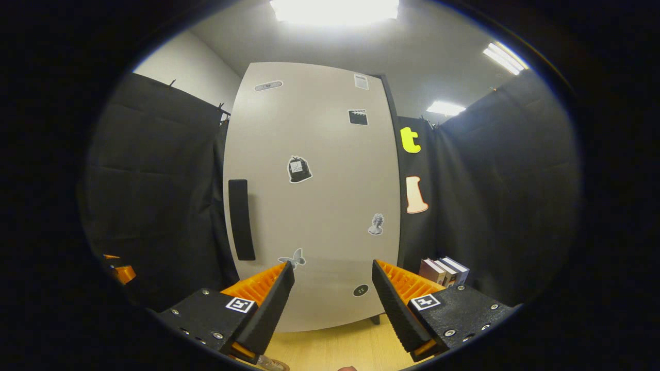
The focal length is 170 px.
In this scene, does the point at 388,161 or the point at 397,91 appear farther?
the point at 397,91

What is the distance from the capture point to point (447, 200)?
36.83 inches

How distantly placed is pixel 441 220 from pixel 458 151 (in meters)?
0.576

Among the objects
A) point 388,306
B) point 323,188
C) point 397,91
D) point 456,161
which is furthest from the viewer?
point 397,91

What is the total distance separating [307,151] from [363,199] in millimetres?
158

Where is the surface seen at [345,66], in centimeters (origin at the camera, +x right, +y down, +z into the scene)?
(4.3, -42.0, 35.8)

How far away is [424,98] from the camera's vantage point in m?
1.996

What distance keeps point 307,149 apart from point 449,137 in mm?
1220

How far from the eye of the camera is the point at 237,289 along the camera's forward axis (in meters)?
0.079

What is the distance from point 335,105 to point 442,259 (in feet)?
2.307

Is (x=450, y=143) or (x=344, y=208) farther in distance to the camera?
(x=450, y=143)

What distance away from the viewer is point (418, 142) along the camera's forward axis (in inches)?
45.06

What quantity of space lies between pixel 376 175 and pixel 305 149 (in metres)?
0.161

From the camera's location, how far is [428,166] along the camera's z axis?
108.1 cm

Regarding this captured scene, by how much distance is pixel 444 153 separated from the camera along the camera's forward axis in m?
1.017

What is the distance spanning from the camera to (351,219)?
0.326 m

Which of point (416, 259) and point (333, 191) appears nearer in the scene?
point (333, 191)

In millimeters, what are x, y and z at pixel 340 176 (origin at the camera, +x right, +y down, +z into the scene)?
(19, -28, 323)

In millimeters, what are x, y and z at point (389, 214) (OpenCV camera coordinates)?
(131, 64, 344)

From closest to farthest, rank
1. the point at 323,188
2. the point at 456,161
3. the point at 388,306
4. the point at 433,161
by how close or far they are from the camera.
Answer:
the point at 388,306 < the point at 323,188 < the point at 456,161 < the point at 433,161

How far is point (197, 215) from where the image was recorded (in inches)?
23.32

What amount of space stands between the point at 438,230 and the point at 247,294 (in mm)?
1221

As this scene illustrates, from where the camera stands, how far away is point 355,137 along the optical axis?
0.332m
